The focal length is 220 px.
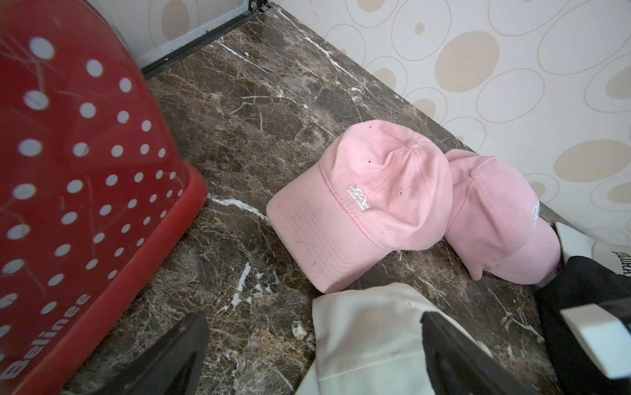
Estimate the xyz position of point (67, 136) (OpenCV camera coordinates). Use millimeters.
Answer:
(-103, -24, 92)

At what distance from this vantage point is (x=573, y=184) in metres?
0.507

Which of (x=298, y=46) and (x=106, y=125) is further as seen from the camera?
(x=298, y=46)

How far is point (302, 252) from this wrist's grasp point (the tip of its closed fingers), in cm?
11.6

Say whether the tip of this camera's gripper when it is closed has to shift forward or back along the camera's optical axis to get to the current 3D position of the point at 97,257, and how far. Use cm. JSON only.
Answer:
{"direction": "forward", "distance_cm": 3.5}

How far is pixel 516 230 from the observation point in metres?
0.303

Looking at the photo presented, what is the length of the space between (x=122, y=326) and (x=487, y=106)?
2.184 feet

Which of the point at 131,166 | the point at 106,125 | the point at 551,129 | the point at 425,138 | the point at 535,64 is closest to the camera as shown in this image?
the point at 106,125

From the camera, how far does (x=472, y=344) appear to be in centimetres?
7.3

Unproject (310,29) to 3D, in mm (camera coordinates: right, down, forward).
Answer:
(-5, -328, 465)

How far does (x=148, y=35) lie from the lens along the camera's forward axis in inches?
12.80

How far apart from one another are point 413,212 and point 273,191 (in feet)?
0.544

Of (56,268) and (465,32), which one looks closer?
(56,268)

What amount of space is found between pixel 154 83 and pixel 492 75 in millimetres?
583

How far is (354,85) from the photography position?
0.437 metres

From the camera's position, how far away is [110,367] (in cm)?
16.4

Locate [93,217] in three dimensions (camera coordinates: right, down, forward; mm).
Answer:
(-117, 11, 117)

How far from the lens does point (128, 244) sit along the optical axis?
15.1 cm

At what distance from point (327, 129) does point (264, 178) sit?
140 mm

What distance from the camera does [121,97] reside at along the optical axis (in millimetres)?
108

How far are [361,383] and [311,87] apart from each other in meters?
0.382

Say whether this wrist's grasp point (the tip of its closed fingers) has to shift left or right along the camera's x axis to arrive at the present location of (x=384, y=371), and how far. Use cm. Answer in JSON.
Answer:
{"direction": "right", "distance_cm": 5.4}

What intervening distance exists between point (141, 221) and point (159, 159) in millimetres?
44

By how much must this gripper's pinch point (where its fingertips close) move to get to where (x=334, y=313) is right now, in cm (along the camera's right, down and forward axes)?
(2.0, 5.3, 11.4)

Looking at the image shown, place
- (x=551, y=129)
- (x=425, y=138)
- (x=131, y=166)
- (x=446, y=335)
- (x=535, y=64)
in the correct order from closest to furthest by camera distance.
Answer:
(x=446, y=335)
(x=131, y=166)
(x=425, y=138)
(x=535, y=64)
(x=551, y=129)

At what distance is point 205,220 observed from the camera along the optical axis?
23.2 cm

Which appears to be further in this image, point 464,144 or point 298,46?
point 464,144
